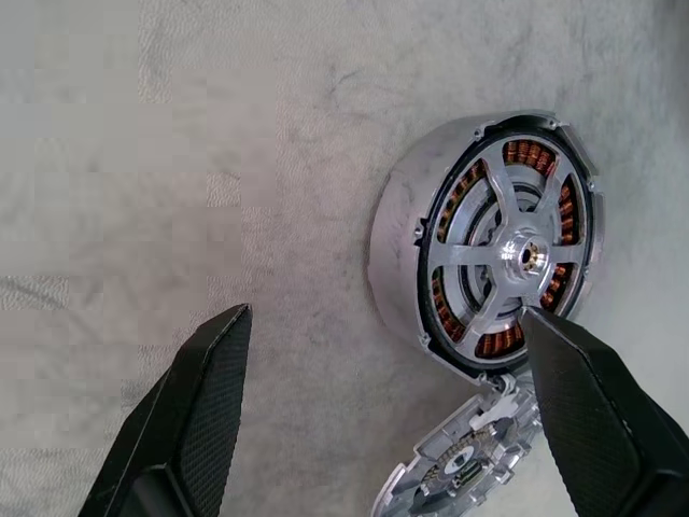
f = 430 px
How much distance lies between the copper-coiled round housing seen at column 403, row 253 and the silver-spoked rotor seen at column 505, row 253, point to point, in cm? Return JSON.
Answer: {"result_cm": 3.9}
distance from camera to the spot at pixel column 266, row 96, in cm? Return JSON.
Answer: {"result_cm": 11.6}
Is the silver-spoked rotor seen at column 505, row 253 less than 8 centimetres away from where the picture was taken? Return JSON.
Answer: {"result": false}
